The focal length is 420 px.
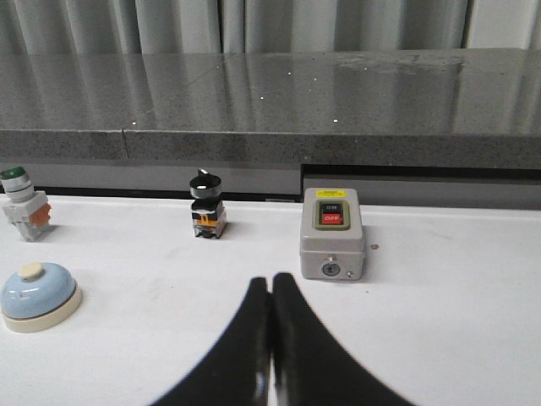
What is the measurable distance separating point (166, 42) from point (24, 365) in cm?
96.9

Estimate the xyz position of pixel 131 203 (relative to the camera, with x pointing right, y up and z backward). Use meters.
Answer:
(-0.181, -0.014, -0.554)

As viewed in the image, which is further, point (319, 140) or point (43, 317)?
point (319, 140)

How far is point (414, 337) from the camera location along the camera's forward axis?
0.334 m

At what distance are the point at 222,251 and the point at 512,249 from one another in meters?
0.300

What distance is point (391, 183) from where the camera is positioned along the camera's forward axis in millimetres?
511

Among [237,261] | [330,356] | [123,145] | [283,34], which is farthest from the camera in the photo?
[283,34]

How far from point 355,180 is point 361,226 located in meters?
0.138

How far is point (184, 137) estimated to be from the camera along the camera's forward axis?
51.1cm

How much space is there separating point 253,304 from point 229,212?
43.2cm

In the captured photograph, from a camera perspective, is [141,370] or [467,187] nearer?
[141,370]

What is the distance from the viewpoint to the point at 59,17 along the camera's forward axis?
3.800 feet

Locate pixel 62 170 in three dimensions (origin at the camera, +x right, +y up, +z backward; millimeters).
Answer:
(-279, 31, -569)

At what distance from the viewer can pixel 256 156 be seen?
510 millimetres

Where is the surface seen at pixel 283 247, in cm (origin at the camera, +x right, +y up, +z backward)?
(1.7, -5.9, -45.2)

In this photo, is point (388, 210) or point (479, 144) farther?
point (388, 210)

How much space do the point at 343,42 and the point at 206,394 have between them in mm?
1121

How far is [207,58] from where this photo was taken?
0.980m

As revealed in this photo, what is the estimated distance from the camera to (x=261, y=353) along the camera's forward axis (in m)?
0.075

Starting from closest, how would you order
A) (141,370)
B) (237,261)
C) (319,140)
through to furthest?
(141,370) < (237,261) < (319,140)

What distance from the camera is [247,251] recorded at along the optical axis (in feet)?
1.470

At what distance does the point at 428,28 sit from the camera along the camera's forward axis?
102.9 centimetres

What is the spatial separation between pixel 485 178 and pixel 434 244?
0.119 meters
